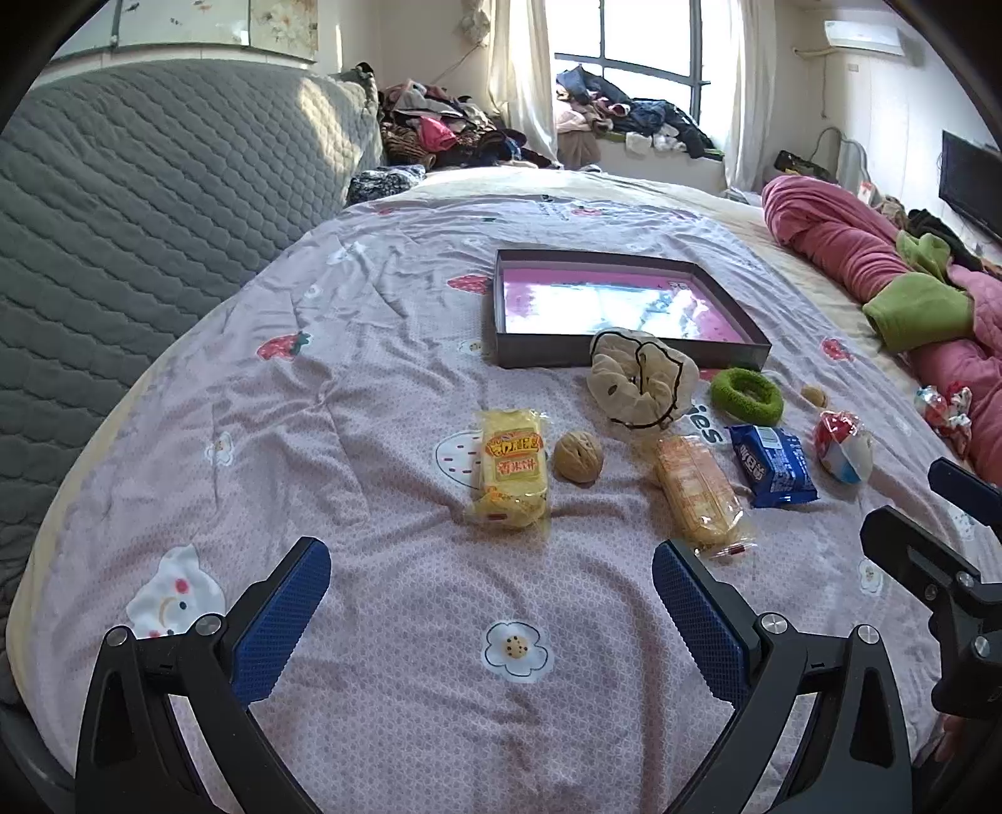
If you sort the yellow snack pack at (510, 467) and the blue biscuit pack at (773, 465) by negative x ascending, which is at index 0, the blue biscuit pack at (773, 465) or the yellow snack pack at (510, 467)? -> The blue biscuit pack
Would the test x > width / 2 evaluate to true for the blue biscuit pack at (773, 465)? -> Yes
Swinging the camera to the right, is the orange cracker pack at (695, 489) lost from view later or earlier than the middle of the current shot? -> Later
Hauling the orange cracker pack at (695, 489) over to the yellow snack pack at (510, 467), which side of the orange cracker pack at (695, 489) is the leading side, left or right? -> Left
